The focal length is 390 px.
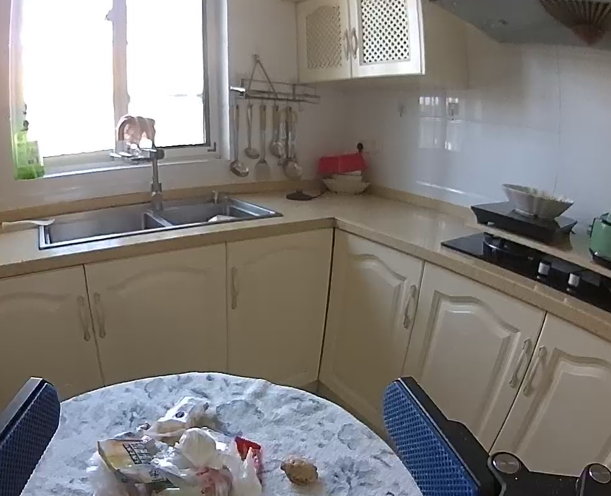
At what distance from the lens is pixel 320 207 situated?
5.106ft

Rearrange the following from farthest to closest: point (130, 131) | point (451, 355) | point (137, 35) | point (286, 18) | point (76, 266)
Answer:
point (286, 18)
point (137, 35)
point (130, 131)
point (451, 355)
point (76, 266)

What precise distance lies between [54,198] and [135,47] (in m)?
0.750

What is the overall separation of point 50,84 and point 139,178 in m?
0.559

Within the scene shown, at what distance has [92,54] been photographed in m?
1.301

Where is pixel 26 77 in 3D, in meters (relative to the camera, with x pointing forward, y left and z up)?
(1.148, 1.050, 0.708)

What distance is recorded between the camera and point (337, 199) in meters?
1.734

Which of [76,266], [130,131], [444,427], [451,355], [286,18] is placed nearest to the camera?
[444,427]

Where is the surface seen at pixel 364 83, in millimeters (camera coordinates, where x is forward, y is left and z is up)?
(1690, -300, 753)

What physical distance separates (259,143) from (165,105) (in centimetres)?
46.3

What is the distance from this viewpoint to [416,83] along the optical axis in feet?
5.020

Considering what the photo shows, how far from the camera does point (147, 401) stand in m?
0.519

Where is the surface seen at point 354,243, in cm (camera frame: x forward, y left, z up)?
(134.1, -17.1, 1.7)

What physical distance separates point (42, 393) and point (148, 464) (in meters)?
0.337

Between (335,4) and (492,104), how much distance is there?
31.56 inches

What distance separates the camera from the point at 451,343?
106.4 centimetres

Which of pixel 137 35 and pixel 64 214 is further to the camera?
pixel 137 35

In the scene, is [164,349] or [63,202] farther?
[63,202]

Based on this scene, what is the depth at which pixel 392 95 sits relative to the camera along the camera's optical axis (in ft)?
5.816

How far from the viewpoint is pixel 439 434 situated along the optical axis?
0.294 feet

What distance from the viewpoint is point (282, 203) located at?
1596 mm

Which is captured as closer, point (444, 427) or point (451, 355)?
point (444, 427)

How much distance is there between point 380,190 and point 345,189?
0.197 meters
